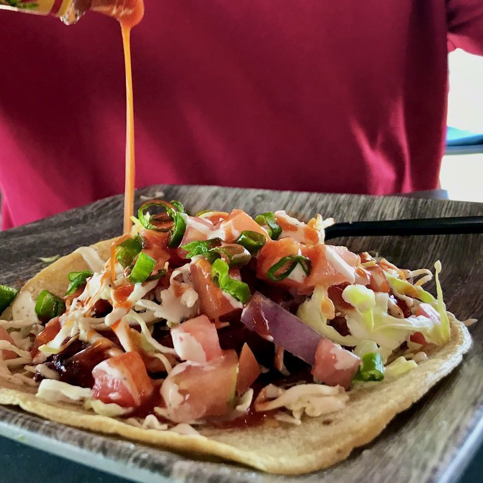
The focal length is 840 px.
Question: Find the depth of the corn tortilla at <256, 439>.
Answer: 23.1 cm

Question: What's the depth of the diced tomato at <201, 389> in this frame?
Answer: 25.2 cm

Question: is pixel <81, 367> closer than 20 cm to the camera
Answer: no

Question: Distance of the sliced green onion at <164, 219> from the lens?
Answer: 32.8 cm

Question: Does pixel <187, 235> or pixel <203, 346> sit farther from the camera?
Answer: pixel <187, 235>

